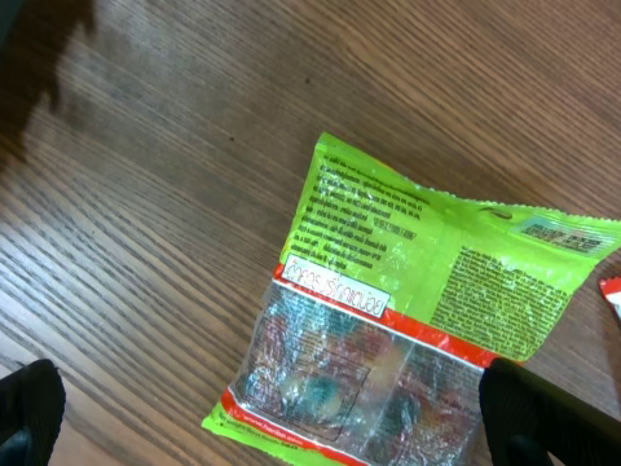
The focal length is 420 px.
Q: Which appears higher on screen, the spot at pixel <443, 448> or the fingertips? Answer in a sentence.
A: The fingertips are higher in the photo.
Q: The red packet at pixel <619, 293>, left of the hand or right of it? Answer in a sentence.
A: The side of the gripper that the red packet at pixel <619, 293> is on is the right.
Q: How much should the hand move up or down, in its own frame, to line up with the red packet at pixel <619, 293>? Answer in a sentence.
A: The up/down move of the end effector in its own frame that lines it up with the red packet at pixel <619, 293> is 1.8 inches down.
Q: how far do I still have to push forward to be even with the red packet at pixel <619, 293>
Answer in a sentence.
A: Depth-wise, along the approach, the red packet at pixel <619, 293> lies in front of the fingers by 4.0 inches.
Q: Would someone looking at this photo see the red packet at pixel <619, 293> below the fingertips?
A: No.
